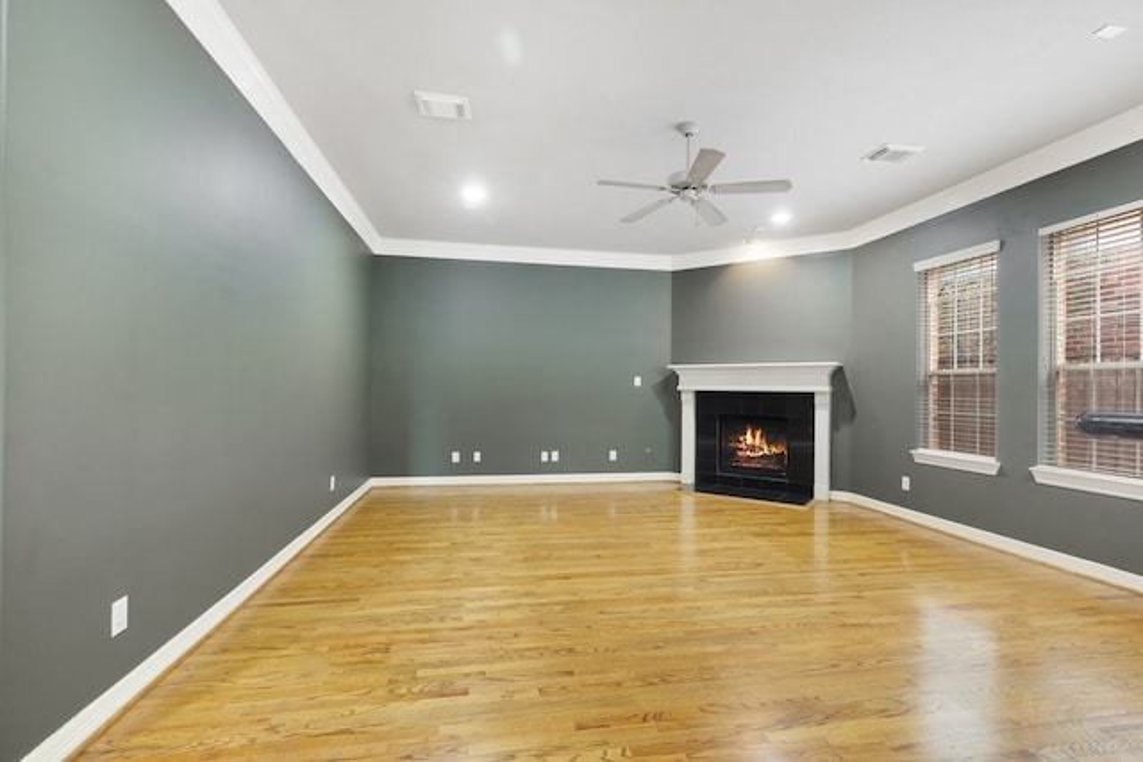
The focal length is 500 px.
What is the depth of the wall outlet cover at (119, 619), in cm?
177.4
